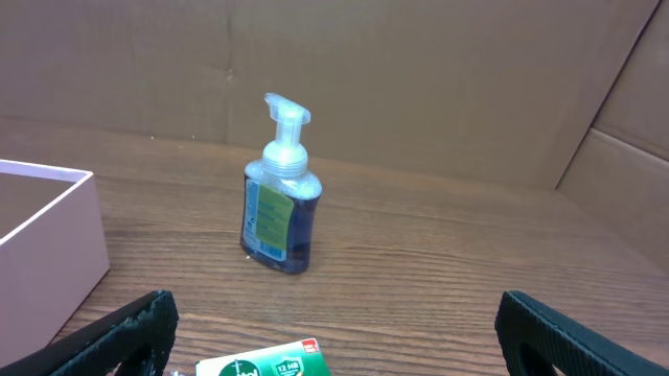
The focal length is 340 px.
[INFO] the soap pump bottle @ (279, 204) from gripper fingertips: 9 inches.
